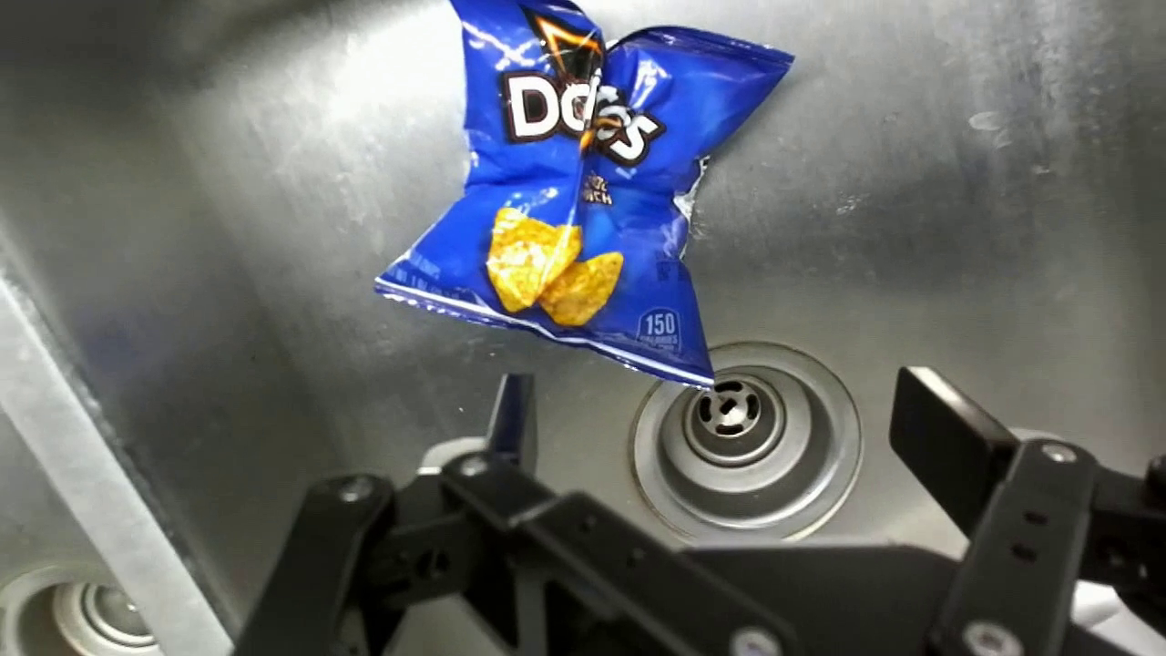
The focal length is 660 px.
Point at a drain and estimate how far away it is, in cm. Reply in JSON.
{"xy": [747, 447], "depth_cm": 36.2}
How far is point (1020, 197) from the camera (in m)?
0.292
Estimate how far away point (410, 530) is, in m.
0.103
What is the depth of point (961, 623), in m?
0.071
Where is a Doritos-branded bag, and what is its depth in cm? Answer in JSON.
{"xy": [601, 119], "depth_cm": 24.8}
